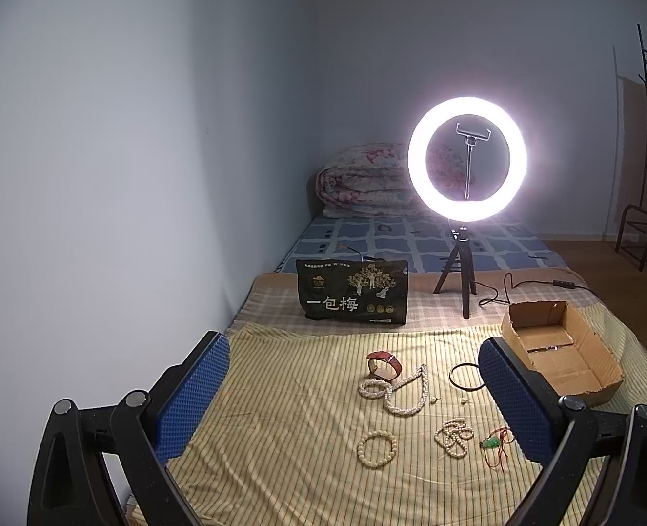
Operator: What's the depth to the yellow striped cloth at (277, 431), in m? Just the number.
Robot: 0.414
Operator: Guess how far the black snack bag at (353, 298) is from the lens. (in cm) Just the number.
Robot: 64.3
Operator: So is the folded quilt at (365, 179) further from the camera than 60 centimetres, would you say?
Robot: yes
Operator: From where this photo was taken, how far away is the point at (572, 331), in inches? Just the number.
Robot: 18.4
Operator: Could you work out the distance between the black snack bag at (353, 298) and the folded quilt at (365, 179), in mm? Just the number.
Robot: 850
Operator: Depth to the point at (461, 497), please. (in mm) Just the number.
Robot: 270
